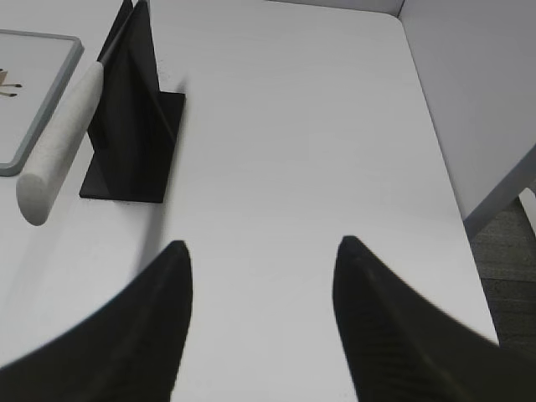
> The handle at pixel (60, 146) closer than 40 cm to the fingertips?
Yes.
